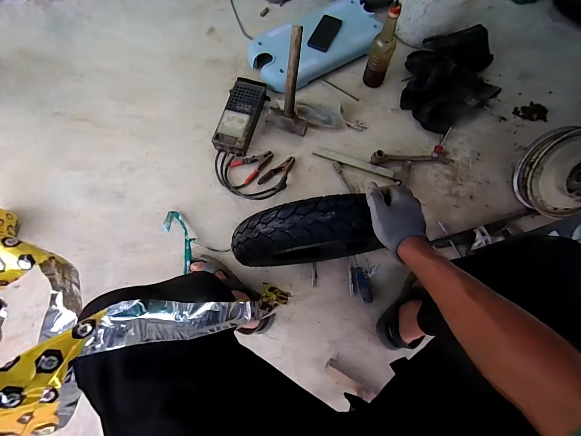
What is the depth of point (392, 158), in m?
0.931
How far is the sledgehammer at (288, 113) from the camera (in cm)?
89.3
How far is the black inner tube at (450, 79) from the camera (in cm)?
103.7
